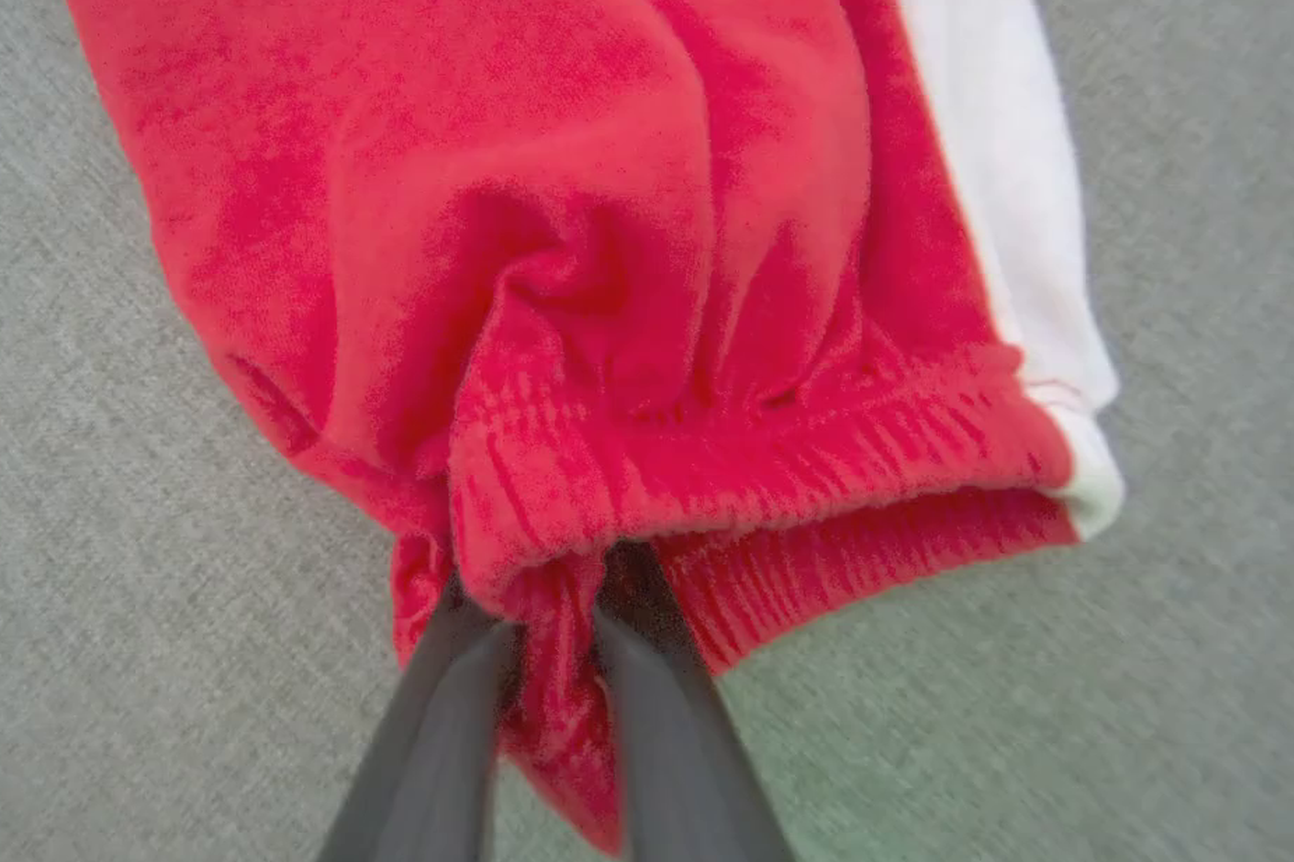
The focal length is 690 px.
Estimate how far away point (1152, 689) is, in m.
0.106
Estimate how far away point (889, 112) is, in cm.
10.1
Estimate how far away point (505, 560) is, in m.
0.073
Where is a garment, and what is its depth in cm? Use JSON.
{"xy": [607, 179], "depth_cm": 8.2}
